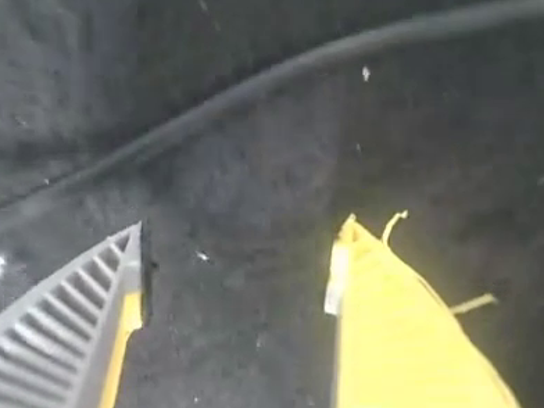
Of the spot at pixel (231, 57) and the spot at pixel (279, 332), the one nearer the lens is the spot at pixel (231, 57).
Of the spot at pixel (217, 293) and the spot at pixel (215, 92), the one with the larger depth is the spot at pixel (217, 293).
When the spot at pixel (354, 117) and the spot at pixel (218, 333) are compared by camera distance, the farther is the spot at pixel (218, 333).
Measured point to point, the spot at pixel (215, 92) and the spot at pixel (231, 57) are 0.007 m apart.
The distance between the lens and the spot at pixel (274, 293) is 0.146 m.
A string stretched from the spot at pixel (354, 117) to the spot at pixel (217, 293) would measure 0.050 m.
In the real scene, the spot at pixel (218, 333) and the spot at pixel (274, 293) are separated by 0.017 m, point to point.
